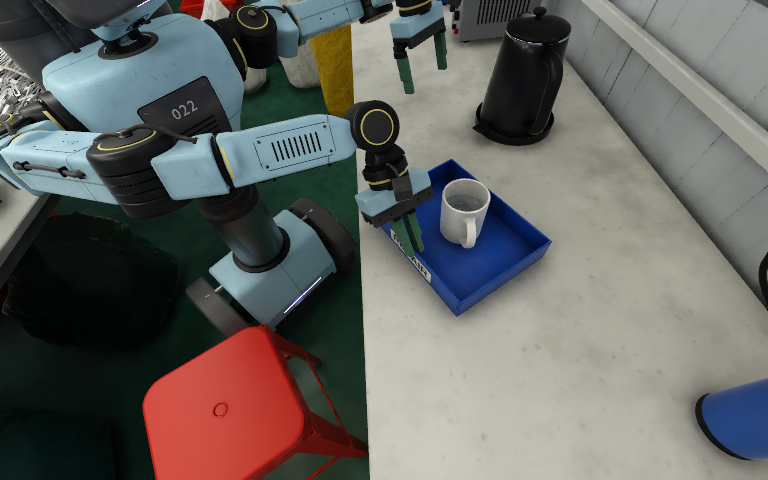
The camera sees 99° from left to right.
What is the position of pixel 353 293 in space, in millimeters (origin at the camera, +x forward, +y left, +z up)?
(1418, 131, -231)

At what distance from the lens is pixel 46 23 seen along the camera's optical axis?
55.3cm

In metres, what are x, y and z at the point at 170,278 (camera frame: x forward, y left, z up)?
(1.406, 0.913, -0.165)

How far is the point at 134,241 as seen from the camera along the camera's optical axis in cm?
134.4

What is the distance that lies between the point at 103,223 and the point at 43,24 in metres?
0.873

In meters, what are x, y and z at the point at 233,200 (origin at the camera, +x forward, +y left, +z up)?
(0.870, 0.398, 0.104)

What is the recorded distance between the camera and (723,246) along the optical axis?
0.581m

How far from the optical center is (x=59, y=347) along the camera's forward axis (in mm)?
1370

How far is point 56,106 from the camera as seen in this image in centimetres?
52.7

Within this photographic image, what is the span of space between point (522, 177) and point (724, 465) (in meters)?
0.524

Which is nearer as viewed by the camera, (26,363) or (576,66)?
(576,66)

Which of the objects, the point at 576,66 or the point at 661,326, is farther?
the point at 576,66

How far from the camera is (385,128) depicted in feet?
1.444

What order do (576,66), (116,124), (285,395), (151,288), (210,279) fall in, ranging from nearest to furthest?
(116,124) < (285,395) < (576,66) < (151,288) < (210,279)

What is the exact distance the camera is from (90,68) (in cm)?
53.9

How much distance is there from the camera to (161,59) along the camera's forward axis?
22.27 inches

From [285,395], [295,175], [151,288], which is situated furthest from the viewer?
[295,175]

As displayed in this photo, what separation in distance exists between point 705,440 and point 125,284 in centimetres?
153.5

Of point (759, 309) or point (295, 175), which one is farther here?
point (295, 175)

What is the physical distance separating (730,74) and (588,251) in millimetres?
359

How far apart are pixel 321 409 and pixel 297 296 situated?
0.407 m

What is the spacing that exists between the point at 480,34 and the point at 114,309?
1572 mm

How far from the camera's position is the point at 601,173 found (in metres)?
0.696
